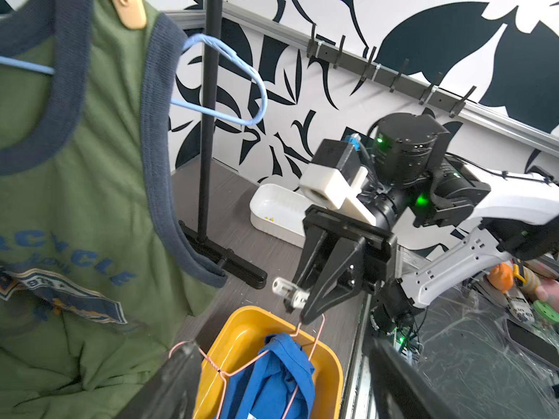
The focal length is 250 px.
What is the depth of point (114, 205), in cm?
21.4
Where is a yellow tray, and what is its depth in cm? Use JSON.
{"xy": [240, 332], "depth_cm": 54.6}
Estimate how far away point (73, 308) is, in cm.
32.5
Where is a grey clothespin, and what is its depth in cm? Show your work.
Position in the image: (288, 291)
Endpoints: (272, 285), (304, 305)
Apparent span = sqrt((304 - 272)^2 + (305 - 285)^2) = 38 px
True span: about 3.4 cm
Depth = focal length * true span / apparent span = 250 * 3.4 / 38 = 22.4 cm
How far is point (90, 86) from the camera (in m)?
0.155
